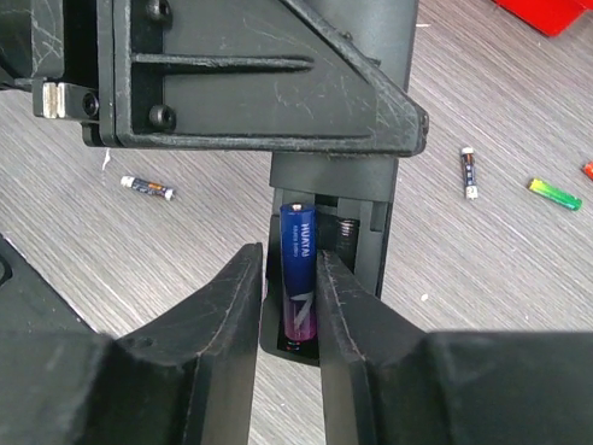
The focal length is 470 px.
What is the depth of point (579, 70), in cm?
41.6
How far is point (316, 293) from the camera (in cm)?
13.9
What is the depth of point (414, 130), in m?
0.123
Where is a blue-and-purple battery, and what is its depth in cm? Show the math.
Location: (298, 217)
Opposite edges: (297, 204), (301, 341)
Size in the image = sqrt((301 - 297)^2 + (341 - 204)^2) = 137 px
Physical size ≈ 4.2 cm
Distance from the camera = focal length * physical size / size in the image = 470 * 4.2 / 137 = 14.4 cm
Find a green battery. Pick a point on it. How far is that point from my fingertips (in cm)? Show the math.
Where the fingertips would meet: pixel (287, 259), depth ≈ 14.9 cm
Green battery: pixel (544, 189), depth ≈ 38.0 cm
Forward = object depth - fingertip depth = 38.0 - 14.9 = 23.1 cm
Right of the fingertips ≈ 20.4 cm
Down from the fingertips ≈ -2.8 cm
Distance = sqrt(forward^2 + right^2 + down^2) = sqrt(23.1^2 + 20.4^2 + (-2.8)^2) = 30.9 cm
